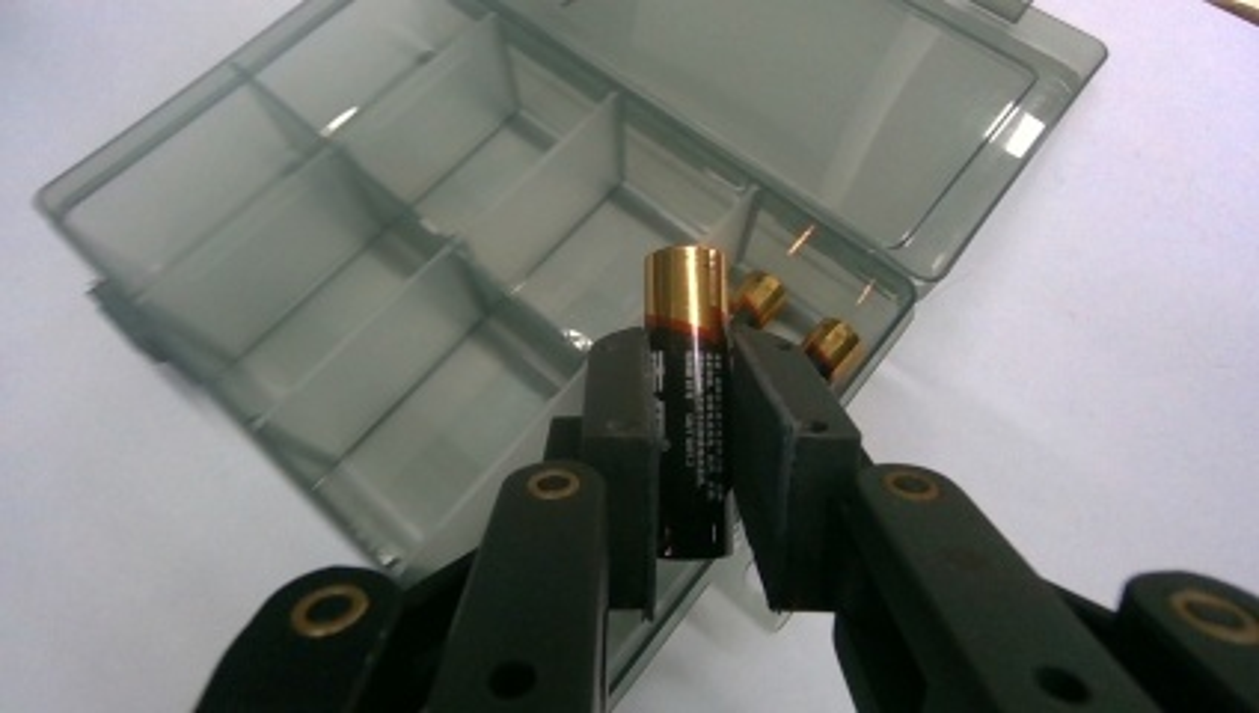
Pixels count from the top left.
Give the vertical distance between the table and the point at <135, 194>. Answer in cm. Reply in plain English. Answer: It's 3.4 centimeters up.
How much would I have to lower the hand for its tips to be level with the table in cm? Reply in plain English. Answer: The drop is 7.7 centimeters.
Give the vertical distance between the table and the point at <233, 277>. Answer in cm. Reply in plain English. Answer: It's 2.8 centimeters up.
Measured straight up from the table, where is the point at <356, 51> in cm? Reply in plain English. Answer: Its height is 2.0 centimeters.
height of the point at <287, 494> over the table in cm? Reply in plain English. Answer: It's 0.0 centimeters up.
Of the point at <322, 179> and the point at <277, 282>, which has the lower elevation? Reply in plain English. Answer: It's the point at <277, 282>.
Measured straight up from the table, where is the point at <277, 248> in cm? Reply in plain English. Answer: Its height is 2.6 centimeters.
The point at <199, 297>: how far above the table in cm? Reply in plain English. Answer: It's 3.2 centimeters up.
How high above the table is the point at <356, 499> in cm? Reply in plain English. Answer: Its height is 0.0 centimeters.
